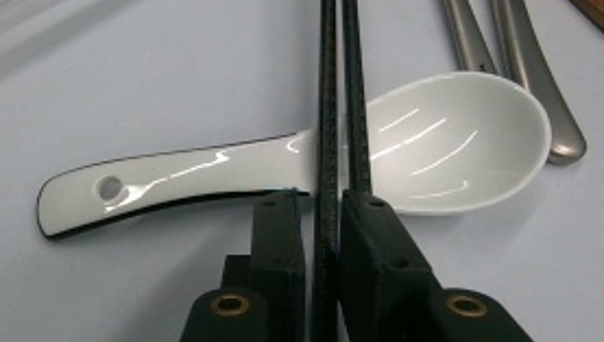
1. What's the distance to the white spoon at <426, 140> from the camera position?
(A) 13.9 cm (B) 21.3 cm
(A)
2. How far from the spot at <62, 308> is the spot at <476, 225>?
(A) 11.4 cm (B) 22.2 cm
(A)
3. Work out which of the spot at <574, 229> and the spot at <62, 308> is closer to the camera.
(A) the spot at <574, 229> (B) the spot at <62, 308>
(B)
4. I want to know how far the spot at <232, 72> is from the white spoon at <426, 140>.
(A) 6.6 cm (B) 10.7 cm (C) 17.4 cm
(A)
5. From the camera, how far is the spot at <62, 55>?
(A) 28.3 cm (B) 15.0 cm
(B)
